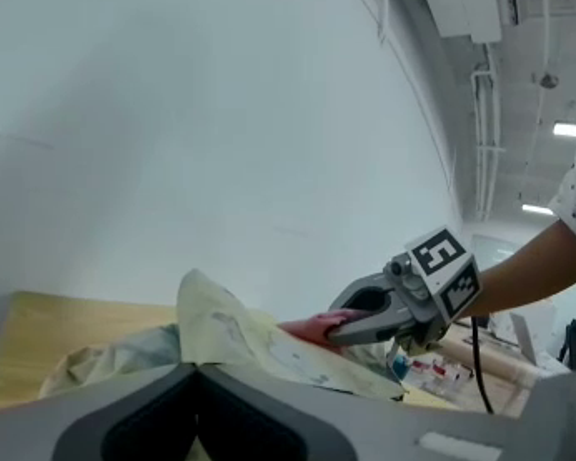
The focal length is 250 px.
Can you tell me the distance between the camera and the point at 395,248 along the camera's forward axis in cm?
158.5

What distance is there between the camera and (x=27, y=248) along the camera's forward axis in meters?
0.250

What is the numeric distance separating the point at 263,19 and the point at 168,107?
0.410 metres

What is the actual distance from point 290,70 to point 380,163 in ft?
2.267

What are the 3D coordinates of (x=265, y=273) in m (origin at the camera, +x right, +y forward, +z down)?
(-0.059, 0.696, 0.120)

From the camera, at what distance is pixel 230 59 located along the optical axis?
51.4cm

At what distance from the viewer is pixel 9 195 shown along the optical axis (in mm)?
219

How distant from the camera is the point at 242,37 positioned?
53.0 cm

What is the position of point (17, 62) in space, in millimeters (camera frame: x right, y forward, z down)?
(-383, 192, -281)

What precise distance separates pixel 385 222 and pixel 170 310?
1182 mm

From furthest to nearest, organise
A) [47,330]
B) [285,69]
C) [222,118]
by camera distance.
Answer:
1. [285,69]
2. [222,118]
3. [47,330]

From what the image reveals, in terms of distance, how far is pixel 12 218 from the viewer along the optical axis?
0.745 feet

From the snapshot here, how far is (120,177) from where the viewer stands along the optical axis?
0.365m

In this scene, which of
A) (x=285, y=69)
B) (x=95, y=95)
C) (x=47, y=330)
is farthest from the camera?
(x=285, y=69)

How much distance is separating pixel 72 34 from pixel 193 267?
51.9 centimetres

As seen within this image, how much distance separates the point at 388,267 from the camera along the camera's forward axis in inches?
13.64

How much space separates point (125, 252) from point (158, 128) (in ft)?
0.810

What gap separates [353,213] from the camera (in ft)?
3.449

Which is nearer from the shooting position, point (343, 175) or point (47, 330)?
point (47, 330)

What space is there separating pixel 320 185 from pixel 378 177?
504 millimetres

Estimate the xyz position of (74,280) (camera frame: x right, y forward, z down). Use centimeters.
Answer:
(-35.9, 31.9, 8.9)

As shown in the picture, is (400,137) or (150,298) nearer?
(150,298)

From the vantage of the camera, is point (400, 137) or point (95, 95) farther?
point (400, 137)
